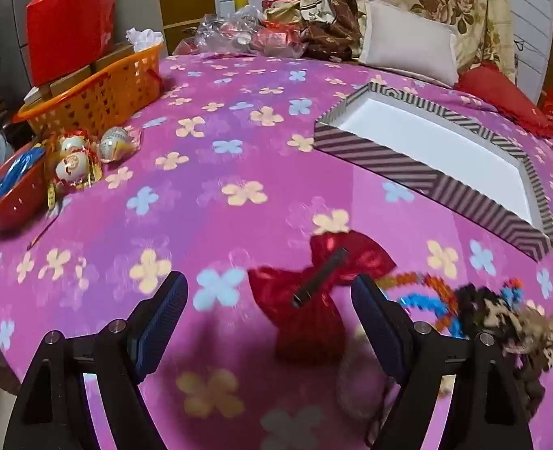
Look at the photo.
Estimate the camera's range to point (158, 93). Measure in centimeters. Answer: 43.8
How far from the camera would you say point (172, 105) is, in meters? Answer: 0.407
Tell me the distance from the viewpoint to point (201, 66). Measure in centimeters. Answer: 54.3
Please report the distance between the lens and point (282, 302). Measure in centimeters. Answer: 15.6
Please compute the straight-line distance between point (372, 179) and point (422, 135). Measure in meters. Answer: 0.166
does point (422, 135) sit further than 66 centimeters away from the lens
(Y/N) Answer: N
